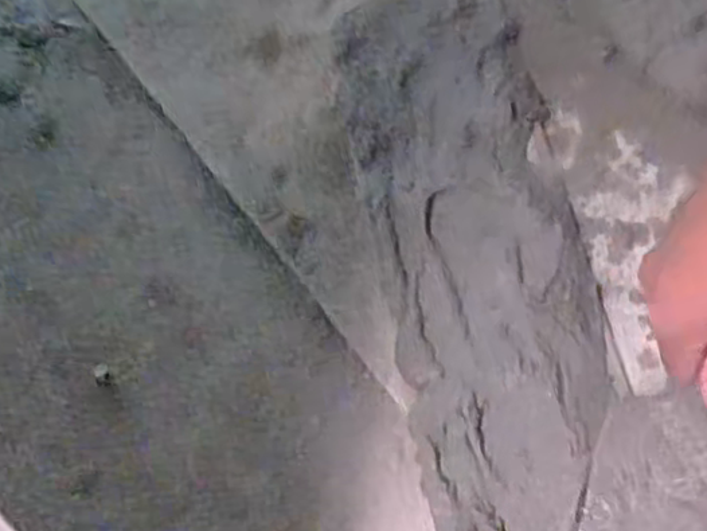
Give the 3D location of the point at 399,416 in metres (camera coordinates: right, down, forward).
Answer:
(0.029, 0.095, 0.581)

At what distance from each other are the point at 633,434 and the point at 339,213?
0.265m

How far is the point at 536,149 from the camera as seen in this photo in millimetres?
660

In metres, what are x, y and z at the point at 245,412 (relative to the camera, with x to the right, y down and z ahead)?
(-0.069, 0.095, 0.605)

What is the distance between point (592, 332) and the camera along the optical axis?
22.57 inches

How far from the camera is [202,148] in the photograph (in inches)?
28.11

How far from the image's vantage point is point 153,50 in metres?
0.760

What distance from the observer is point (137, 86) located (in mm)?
749

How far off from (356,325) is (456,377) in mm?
86

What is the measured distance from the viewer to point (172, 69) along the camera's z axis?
29.50 inches

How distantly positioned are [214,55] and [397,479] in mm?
367

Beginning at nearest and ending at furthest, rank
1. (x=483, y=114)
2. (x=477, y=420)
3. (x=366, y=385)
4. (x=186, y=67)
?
1. (x=477, y=420)
2. (x=366, y=385)
3. (x=483, y=114)
4. (x=186, y=67)

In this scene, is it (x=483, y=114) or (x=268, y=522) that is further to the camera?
(x=483, y=114)

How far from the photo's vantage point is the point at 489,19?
0.722 metres

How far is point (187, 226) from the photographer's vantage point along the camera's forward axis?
26.81 inches

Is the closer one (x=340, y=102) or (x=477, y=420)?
(x=477, y=420)

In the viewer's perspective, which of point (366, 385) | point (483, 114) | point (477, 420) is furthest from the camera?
point (483, 114)

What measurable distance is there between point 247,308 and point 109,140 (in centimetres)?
18.9

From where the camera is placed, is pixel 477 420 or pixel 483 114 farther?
pixel 483 114

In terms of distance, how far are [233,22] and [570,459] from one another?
1.406ft

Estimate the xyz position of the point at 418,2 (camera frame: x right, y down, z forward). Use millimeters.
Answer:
(52, -202, 744)

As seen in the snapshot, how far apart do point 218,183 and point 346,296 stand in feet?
0.460

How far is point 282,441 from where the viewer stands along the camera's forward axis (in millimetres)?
590
